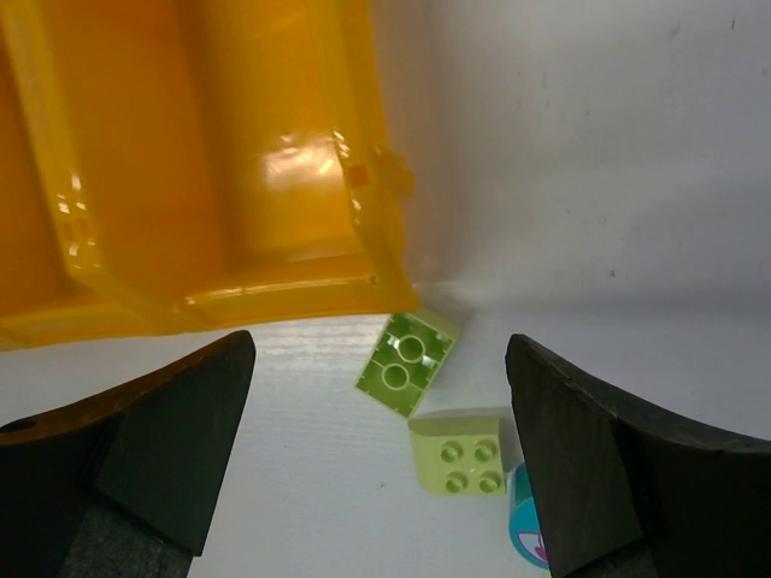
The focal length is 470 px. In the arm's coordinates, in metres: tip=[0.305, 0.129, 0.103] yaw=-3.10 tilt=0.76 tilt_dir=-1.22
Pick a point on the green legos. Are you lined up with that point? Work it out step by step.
Green legos: pixel (405, 363)
Where the gripper would land if lowered straight down: (437, 297)
Gap right in the picture ≈ -0.011 m
Gap up in the picture ≈ -0.030 m
Picture right, in the arm's axes = (cos(yaw), sin(yaw)) = (cos(-3.10), sin(-3.10)) = (-0.999, -0.042)
Picture up, in the arm's axes = (-sin(yaw), cos(yaw)) = (0.042, -0.999)
Move = gap right × picture right + gap up × picture up = -0.011 × (-0.999, -0.042) + (-0.030) × (0.042, -0.999) = (0.010, 0.030) m
Goal = tip + move = (0.305, 0.129) + (0.010, 0.030) = (0.315, 0.159) m
Distance to move = √(0.010² + 0.030²) = 0.032 m
Lined up (within 0.02 m)? 0.032 ≥ 0.02, so no
